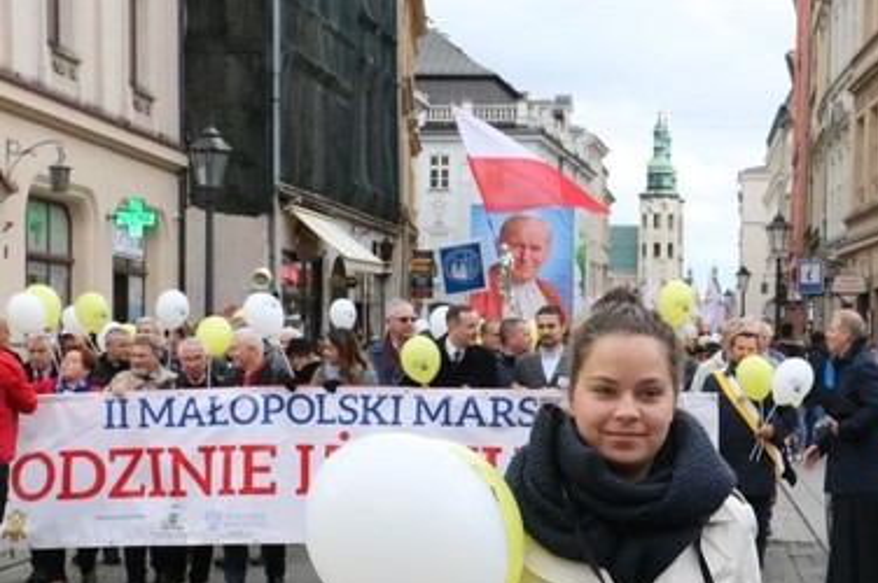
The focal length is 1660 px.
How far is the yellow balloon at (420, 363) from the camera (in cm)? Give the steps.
Opposite edges: (420, 334), (420, 386)
True size ≈ 38.5 cm
Apparent size = 386 - 334 = 52 px
Depth = focal length × true size / apparent size = 1660 × 38.5 / 52 = 1229.0 cm
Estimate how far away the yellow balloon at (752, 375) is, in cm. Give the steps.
Opposite edges: (756, 354), (756, 402)
True size ≈ 33.8 cm
Apparent size = 402 - 354 = 48 px
Depth = focal length × true size / apparent size = 1660 × 33.8 / 48 = 1168.9 cm
